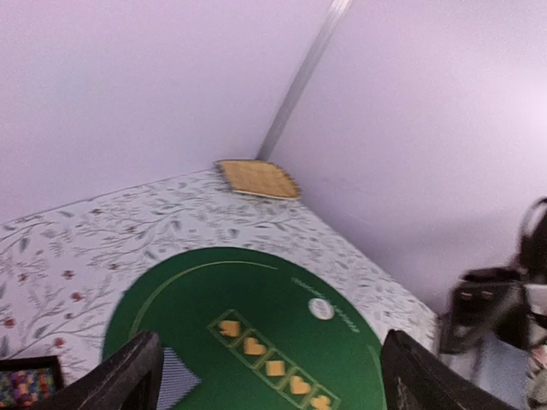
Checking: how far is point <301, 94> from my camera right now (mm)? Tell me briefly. Depth: 788mm.
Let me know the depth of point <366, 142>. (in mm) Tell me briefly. Approximately 725mm.
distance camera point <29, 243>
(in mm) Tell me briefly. Estimated at 336mm.
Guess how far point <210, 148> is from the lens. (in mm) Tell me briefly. Depth: 689mm.
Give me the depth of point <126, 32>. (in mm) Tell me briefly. Roughly 331mm from the viewpoint.
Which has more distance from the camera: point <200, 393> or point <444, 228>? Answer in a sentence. Point <444, 228> is the more distant one.
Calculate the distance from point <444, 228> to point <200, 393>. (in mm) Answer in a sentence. It's about 664mm.
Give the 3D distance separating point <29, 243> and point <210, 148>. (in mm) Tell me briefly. Somewhere around 459mm.
